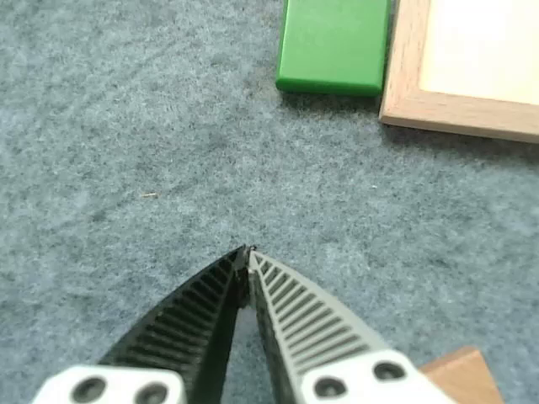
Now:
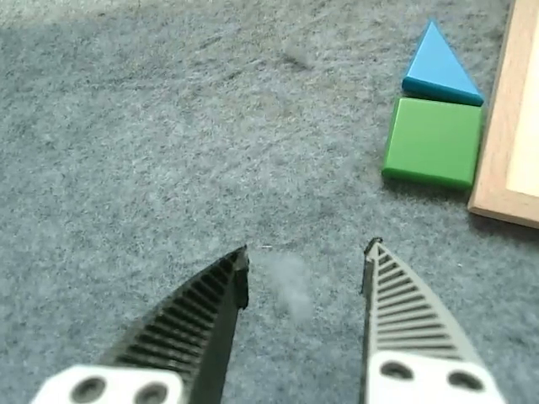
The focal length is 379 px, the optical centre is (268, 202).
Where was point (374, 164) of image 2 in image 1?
[269, 76]
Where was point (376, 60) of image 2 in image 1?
out of view
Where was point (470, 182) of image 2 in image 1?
[379, 85]
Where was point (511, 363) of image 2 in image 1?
[433, 287]
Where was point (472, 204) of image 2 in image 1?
[383, 113]
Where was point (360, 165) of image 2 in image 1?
[253, 79]
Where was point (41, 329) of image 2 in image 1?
out of view
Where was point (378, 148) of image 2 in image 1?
[272, 55]
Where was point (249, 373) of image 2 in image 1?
hidden
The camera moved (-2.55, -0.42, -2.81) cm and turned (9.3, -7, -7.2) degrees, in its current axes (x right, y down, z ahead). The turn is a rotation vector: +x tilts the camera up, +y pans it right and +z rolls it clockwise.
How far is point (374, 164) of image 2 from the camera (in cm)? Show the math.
In image 1: (269, 76)
Lens distortion: small
With the camera's turn undone = (269, 76) rotated by (-9.3, 7, 7.2) degrees = (326, 144)
Disparity in x = 326 - 374 = -48 px
Pixels from centre = 326 - 268 = 58 px
Depth = (focal length × move right - pixels from centre × move ahead) / disparity = (379 × (-2.55) - 58 × (-2.81)) / (-48) = (-966.45 - (-162.98)) / (-48) = -803.47 / (-48) = 16.7 cm
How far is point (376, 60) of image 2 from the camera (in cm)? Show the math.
In image 1: out of view, so can't triangulate
Estimated depth ≈ 18.2 cm
